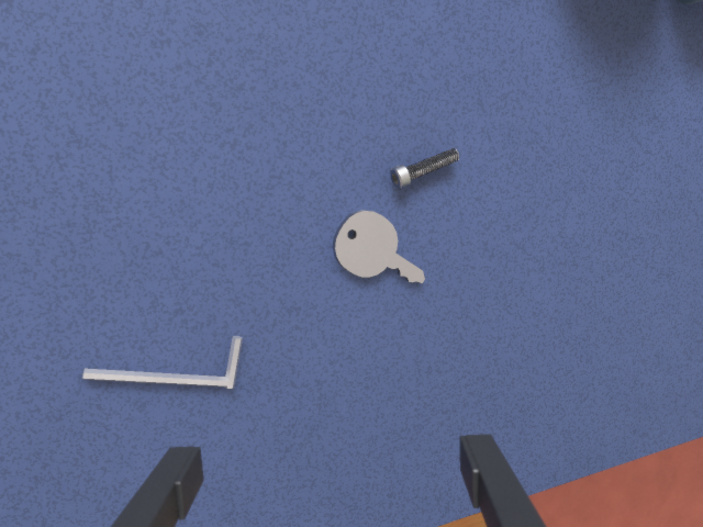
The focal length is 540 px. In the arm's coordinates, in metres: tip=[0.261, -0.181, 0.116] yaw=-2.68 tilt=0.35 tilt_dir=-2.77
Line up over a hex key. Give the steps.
Hex key: pixel (174, 377)
Going straight down, the gripper lands at: (265, 349)
Offset right in the picture ≈ -0.035 m
Offset up in the picture ≈ -0.004 m
Picture right, in the arm's axes = (cos(yaw), sin(yaw)) = (cos(-2.68), sin(-2.68)) = (-0.895, -0.445)
Picture up, in the arm's axes = (-sin(yaw), cos(yaw)) = (0.445, -0.895)
Move = offset right × picture right + offset up × picture up = -0.035 × (-0.895, -0.445) + (-0.004) × (0.445, -0.895) = (0.030, 0.019) m
Target = tip + move = (0.261, -0.181) + (0.030, 0.019) = (0.291, -0.162) m
Distance to move = √(0.030² + 0.019²) = 0.036 m
Lined up before moving (within 0.02 m)? 0.036 ≥ 0.02, so no
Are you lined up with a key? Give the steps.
Key: pixel (371, 247)
Going straight down, the gripper lands at: (265, 349)
Offset right in the picture ≈ 0.046 m
Offset up in the picture ≈ 0.037 m
Picture right, in the arm's axes = (cos(yaw), sin(yaw)) = (cos(-2.68), sin(-2.68)) = (-0.895, -0.445)
Picture up, in the arm's axes = (-sin(yaw), cos(yaw)) = (0.445, -0.895)
Move = offset right × picture right + offset up × picture up = 0.046 × (-0.895, -0.445) + 0.037 × (0.445, -0.895) = (-0.025, -0.054) m
Target = tip + move = (0.261, -0.181) + (-0.025, -0.054) = (0.236, -0.235) m
Distance to move = √((-0.025)² + (-0.054)²) = 0.060 m
Lined up (within 0.02 m)? 0.060 ≥ 0.02, so no
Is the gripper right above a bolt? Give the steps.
Bolt: pixel (422, 168)
Going straight down, the gripper lands at: (265, 349)
Offset right in the picture ≈ 0.070 m
Offset up in the picture ≈ 0.068 m
Picture right, in the arm's axes = (cos(yaw), sin(yaw)) = (cos(-2.68), sin(-2.68)) = (-0.895, -0.445)
Picture up, in the arm's axes = (-sin(yaw), cos(yaw)) = (0.445, -0.895)
Move = offset right × picture right + offset up × picture up = 0.070 × (-0.895, -0.445) + 0.068 × (0.445, -0.895) = (-0.032, -0.092) m
Target = tip + move = (0.261, -0.181) + (-0.032, -0.092) = (0.229, -0.273) m
Distance to move = √((-0.032)² + (-0.092)²) = 0.097 m
Lined up (within 0.02 m)? 0.097 ≥ 0.02, so no
